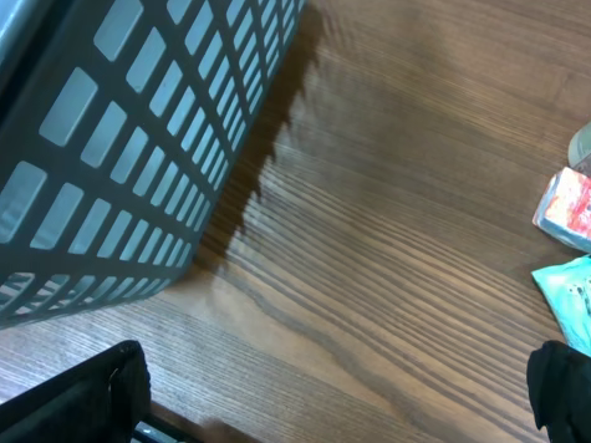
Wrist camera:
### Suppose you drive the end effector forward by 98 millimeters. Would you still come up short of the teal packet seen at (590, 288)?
Yes

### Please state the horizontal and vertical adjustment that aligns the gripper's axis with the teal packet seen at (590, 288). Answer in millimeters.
202 millimeters to the right, 122 millimeters down

